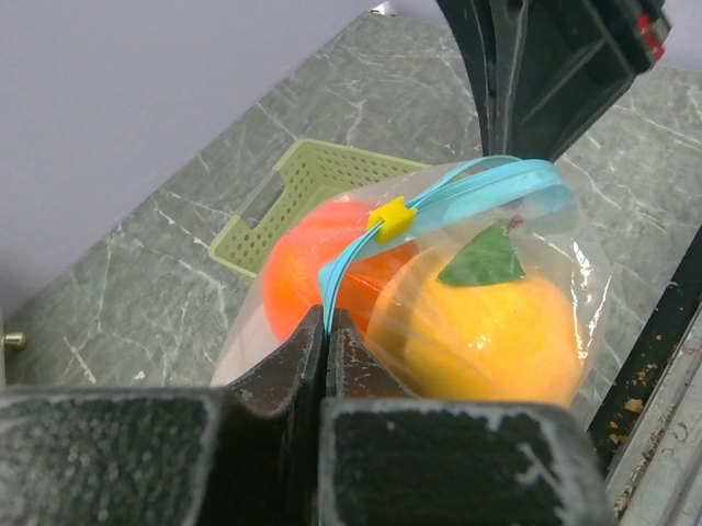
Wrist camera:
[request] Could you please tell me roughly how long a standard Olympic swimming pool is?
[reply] An Olympic swimming pool is 50 metres long.
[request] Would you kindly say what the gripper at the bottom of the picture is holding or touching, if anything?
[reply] The gripper appears to be pinching the blue zip edge of a clear bag.
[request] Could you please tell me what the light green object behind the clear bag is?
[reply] It is a plastic basket with small holes in its sides.
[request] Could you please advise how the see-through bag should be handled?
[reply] Please hold it firmly by its edge and move it slowly, so that the thin plastic doesn't tear and the round items inside aren't squashed.
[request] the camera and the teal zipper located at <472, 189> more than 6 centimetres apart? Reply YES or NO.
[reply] YES
